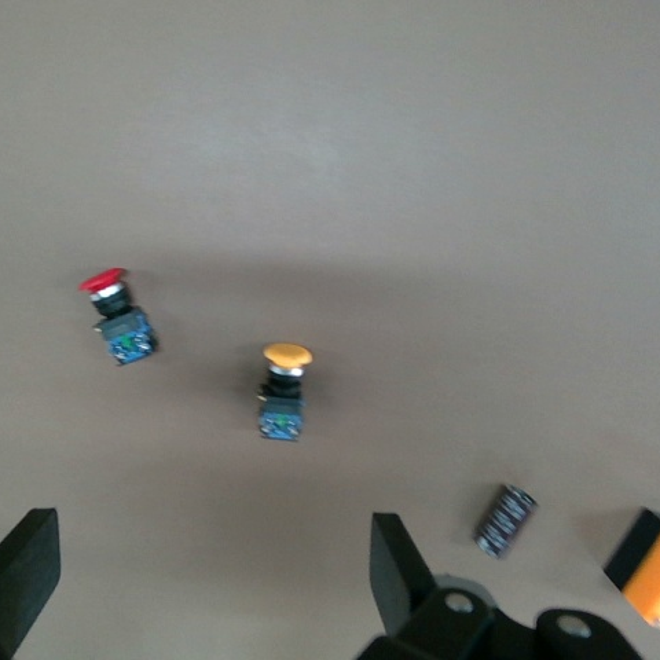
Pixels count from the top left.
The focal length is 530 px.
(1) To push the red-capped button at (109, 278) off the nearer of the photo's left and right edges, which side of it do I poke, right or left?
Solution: right
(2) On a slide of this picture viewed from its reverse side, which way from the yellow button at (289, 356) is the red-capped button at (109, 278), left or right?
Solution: right
